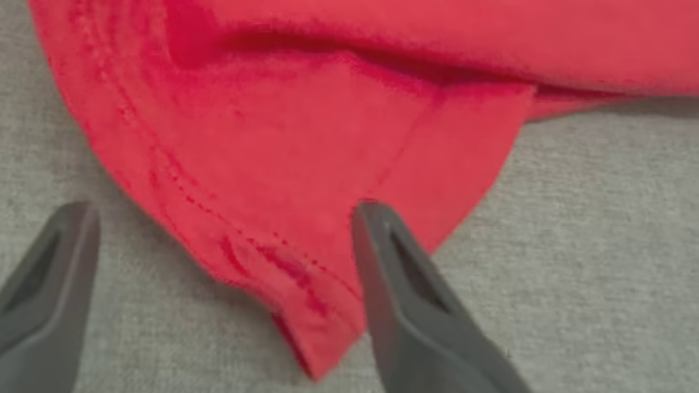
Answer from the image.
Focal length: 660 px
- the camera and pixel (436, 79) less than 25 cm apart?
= yes
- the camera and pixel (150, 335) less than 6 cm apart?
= no
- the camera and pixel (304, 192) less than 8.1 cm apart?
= no
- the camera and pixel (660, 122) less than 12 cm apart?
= no
